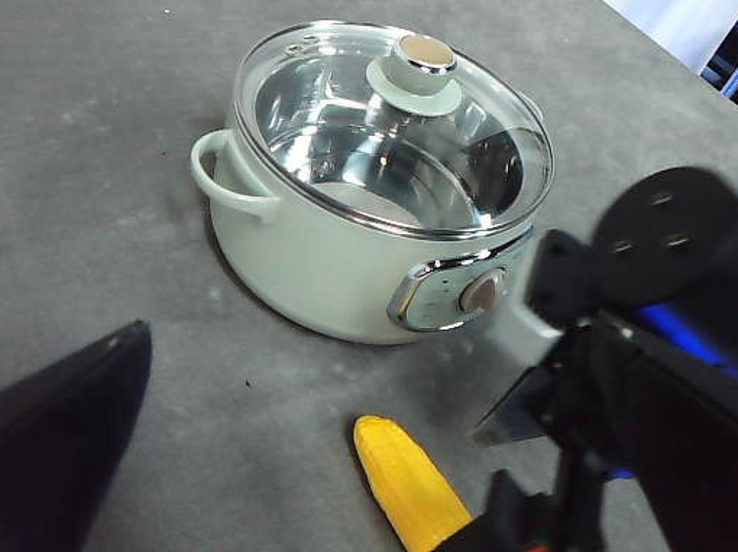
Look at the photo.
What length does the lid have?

around 23.5cm

